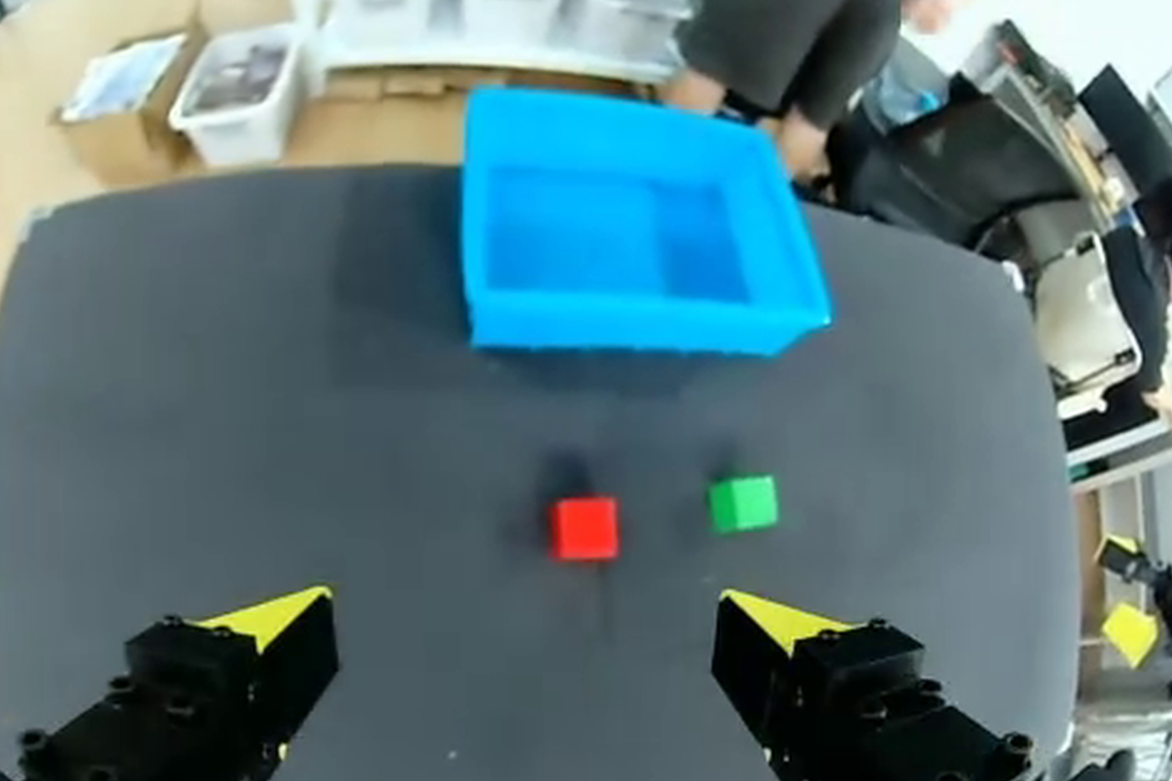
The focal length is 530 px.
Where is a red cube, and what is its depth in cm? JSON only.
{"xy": [586, 528], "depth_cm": 27.3}
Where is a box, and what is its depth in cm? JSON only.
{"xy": [633, 247], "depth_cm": 36.4}
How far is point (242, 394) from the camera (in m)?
0.288
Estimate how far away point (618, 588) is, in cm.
29.3
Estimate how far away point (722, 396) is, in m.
0.342
